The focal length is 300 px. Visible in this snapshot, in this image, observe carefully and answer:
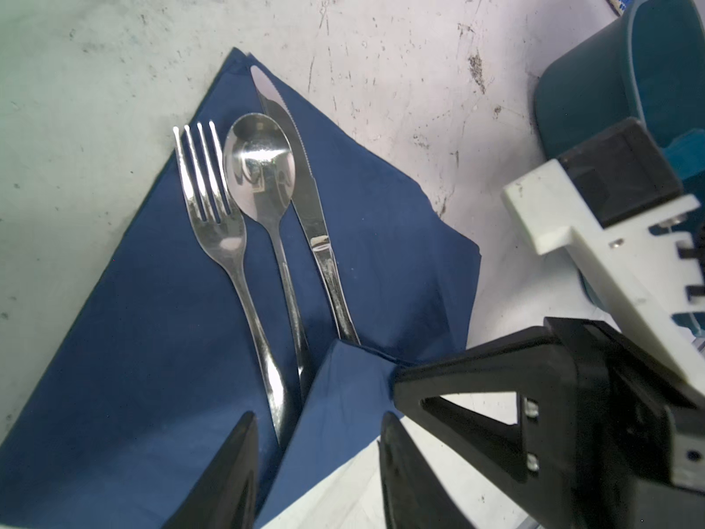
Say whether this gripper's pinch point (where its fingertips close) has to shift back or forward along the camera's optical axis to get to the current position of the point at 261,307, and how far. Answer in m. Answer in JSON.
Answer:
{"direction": "forward", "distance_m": 0.050}

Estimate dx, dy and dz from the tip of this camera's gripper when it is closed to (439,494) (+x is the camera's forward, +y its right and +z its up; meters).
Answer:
(-0.028, 0.029, 0.004)

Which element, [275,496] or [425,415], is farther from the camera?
[425,415]

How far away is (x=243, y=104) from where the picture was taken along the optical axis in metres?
0.142

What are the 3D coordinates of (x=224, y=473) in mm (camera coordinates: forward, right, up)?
(66, -30, -45)

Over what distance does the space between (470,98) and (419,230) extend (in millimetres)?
111

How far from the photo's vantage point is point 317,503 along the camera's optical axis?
0.158 meters

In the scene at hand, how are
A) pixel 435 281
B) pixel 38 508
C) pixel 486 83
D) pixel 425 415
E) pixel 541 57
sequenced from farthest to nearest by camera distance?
pixel 541 57 → pixel 486 83 → pixel 435 281 → pixel 425 415 → pixel 38 508

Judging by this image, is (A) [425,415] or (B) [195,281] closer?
(B) [195,281]

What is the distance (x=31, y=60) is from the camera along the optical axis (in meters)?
0.102

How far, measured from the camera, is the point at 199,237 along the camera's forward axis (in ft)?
0.427

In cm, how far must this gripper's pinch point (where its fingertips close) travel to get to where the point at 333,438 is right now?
6.7

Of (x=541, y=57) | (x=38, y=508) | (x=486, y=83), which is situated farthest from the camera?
(x=541, y=57)

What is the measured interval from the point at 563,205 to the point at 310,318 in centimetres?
11.7

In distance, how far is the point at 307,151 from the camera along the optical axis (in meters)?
0.158

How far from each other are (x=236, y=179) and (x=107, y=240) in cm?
6.0

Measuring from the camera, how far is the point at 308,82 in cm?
16.3

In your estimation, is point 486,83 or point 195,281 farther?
point 486,83

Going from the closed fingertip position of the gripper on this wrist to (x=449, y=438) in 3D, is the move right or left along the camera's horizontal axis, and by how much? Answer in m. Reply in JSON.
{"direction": "right", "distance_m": 0.057}

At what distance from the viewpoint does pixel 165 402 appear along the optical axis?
0.121 meters

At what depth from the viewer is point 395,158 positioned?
19.3 cm

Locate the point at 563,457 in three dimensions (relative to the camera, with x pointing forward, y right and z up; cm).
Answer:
(12.1, 7.8, -6.8)

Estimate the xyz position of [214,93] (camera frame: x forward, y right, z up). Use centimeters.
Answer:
(13.4, -6.6, 7.6)

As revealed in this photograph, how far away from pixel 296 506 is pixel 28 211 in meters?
0.172

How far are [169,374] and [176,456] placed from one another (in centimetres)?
3.3

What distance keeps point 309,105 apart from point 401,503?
0.537 feet

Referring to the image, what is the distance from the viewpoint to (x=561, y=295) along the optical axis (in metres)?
0.282
